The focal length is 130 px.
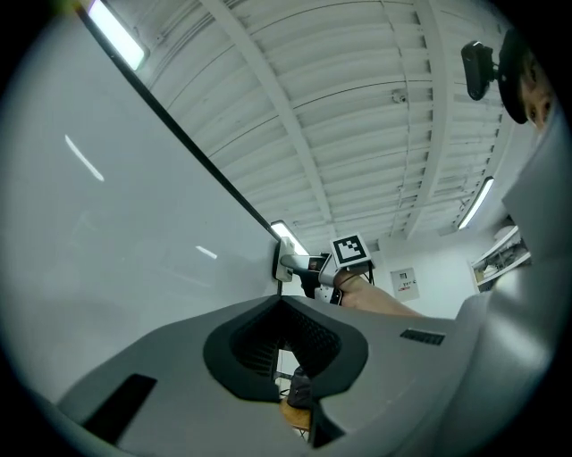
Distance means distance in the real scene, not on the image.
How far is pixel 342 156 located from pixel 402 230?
2.383 meters

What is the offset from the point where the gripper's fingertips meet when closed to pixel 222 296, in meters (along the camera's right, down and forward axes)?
(-0.112, 0.070, 0.093)

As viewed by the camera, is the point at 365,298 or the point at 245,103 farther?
the point at 245,103

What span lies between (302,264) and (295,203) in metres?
1.804

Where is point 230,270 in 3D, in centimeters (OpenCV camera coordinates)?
(-9.9, 8.5, 23.5)

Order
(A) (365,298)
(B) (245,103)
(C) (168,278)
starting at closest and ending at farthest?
(C) (168,278) < (A) (365,298) < (B) (245,103)

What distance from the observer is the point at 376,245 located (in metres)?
2.850

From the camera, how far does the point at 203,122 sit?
3.614ft

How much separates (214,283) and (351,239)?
272 millimetres

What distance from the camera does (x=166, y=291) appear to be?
0.131 m

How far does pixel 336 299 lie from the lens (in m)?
0.242

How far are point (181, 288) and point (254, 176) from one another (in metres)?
1.712

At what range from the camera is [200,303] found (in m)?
0.167

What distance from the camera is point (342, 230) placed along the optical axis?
256.1cm

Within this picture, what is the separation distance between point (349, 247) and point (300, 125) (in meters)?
1.335

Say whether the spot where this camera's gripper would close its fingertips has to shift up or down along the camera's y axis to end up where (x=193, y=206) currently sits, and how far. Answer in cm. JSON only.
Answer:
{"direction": "up", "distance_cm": 8.3}

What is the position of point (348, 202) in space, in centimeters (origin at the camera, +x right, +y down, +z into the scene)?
(98.1, -33.8, 192.6)

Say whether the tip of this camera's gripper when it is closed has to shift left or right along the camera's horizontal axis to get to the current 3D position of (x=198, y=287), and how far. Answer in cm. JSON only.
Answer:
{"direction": "left", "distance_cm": 13.5}

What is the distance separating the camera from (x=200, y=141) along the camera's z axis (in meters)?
1.281

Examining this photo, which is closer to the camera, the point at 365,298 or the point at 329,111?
the point at 365,298

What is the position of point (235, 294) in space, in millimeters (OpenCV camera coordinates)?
(-90, 131, 229)

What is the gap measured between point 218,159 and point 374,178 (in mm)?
1990

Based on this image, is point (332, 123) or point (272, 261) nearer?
point (272, 261)

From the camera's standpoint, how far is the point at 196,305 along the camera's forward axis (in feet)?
0.523

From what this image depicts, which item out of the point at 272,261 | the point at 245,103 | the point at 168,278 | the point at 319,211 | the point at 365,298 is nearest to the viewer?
the point at 168,278

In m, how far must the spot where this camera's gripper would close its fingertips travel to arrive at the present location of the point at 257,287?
0.207

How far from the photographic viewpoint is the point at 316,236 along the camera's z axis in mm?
2790
